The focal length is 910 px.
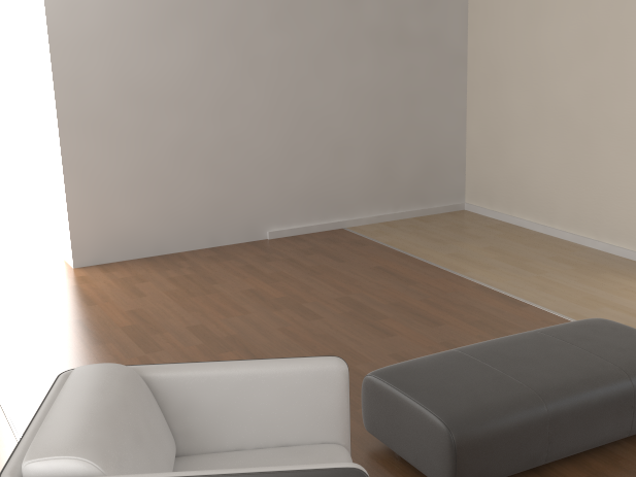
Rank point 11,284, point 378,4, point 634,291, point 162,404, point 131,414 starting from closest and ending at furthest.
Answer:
point 131,414 < point 162,404 < point 634,291 < point 11,284 < point 378,4

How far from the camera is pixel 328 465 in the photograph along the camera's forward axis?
2.23 metres

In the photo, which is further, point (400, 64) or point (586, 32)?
point (400, 64)

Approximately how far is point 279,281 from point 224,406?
123 inches

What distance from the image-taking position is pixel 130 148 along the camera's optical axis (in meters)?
6.52

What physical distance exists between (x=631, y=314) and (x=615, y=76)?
1883 mm

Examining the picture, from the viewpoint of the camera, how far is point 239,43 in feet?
22.1

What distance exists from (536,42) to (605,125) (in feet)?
3.08

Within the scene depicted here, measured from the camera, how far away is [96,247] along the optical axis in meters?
6.55

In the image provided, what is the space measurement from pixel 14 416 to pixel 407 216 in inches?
168

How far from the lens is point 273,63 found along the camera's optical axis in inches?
271

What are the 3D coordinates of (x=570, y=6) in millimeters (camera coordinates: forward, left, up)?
(6536, -1805, 1656)

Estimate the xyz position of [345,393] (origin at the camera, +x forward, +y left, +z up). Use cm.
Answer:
(294, -9, -50)

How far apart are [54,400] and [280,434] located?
72 centimetres

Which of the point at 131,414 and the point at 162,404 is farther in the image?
the point at 162,404

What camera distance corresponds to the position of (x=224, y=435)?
2942 millimetres

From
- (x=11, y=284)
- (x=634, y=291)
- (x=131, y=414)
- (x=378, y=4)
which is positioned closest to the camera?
(x=131, y=414)

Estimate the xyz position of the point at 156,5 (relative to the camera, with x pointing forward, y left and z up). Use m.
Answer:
(6.41, 1.11, 1.60)

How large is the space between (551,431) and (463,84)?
483 centimetres

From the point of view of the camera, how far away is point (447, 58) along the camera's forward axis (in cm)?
760

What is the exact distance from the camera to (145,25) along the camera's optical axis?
640cm

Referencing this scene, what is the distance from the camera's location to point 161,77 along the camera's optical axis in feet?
21.4

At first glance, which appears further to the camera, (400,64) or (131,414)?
(400,64)
